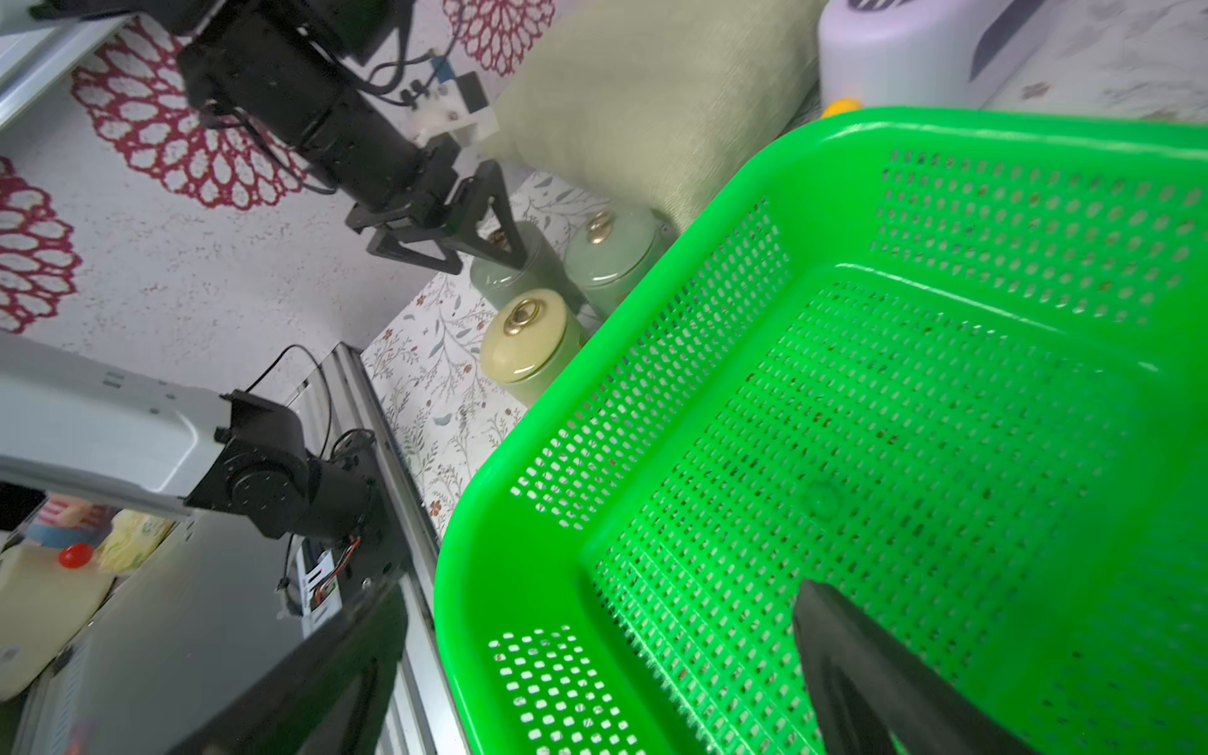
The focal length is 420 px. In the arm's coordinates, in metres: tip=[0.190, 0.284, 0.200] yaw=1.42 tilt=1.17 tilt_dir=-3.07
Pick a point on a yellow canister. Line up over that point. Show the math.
Yellow canister: at (535, 339)
Spot straight below the gripper: (760, 673)
Gap right in the image: about -0.102 m
Gap up in the image: about 0.186 m
Image right, in the arm's axes = (cos(yaw), sin(yaw)) = (cos(1.42), sin(1.42)) = (0.150, 0.989)
Image up, in the arm's axes = (-sin(yaw), cos(yaw)) = (-0.989, 0.150)
Move = gap right * image right + gap up * image up = -0.102 * (0.150, 0.989) + 0.186 * (-0.989, 0.150) = (-0.199, -0.073) m
New position = tip + move = (0.190, 0.284) + (-0.199, -0.073) = (-0.009, 0.211) m
Length of the move = sqrt((-0.199)^2 + (-0.073)^2) = 0.212 m
Lined up before moving (within 0.02 m)? 0.212 >= 0.02, so no
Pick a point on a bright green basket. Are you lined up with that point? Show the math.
Bright green basket: at (887, 399)
Spot straight below the gripper: (760, 673)
Gap right in the image: about 0.105 m
Gap up in the image: about 0.129 m
Image right, in the arm's axes = (cos(yaw), sin(yaw)) = (cos(1.42), sin(1.42)) = (0.150, 0.989)
Image up, in the arm's axes = (-sin(yaw), cos(yaw)) = (-0.989, 0.150)
Move = gap right * image right + gap up * image up = 0.105 * (0.150, 0.989) + 0.129 * (-0.989, 0.150) = (-0.112, 0.123) m
New position = tip + move = (0.190, 0.284) + (-0.112, 0.123) = (0.078, 0.407) m
Length of the move = sqrt((-0.112)^2 + 0.123^2) = 0.166 m
Lined up (within 0.02 m)? 0.166 >= 0.02, so no
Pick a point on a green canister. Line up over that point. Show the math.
Green canister: at (614, 250)
Spot straight below the gripper: (760, 673)
Gap right in the image: about -0.037 m
Gap up in the image: about 0.244 m
Image right, in the arm's axes = (cos(yaw), sin(yaw)) = (cos(1.42), sin(1.42)) = (0.150, 0.989)
Image up, in the arm's axes = (-sin(yaw), cos(yaw)) = (-0.989, 0.150)
Move = gap right * image right + gap up * image up = -0.037 * (0.150, 0.989) + 0.244 * (-0.989, 0.150) = (-0.247, 0.000) m
New position = tip + move = (0.190, 0.284) + (-0.247, 0.000) = (-0.057, 0.284) m
Length of the move = sqrt((-0.247)^2 + 0.000^2) = 0.247 m
Lined up before moving (within 0.02 m)? 0.247 >= 0.02, so no
